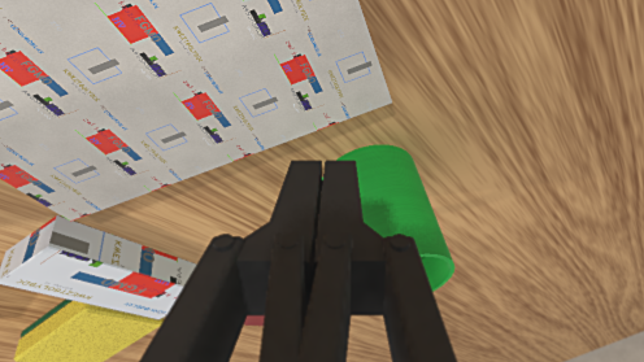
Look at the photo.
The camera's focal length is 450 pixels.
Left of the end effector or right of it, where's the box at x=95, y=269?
Left
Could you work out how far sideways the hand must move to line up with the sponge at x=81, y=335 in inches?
Left: 8.5 inches
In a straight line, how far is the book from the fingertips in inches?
Approximately 4.4 inches
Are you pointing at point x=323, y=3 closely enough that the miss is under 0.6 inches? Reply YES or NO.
NO
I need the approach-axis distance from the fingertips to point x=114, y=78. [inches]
Approximately 3.1 inches
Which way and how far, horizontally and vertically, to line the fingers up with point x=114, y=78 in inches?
Left: 4.0 inches, up: 0.2 inches
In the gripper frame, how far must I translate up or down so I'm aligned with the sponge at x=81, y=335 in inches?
Down: 9.3 inches
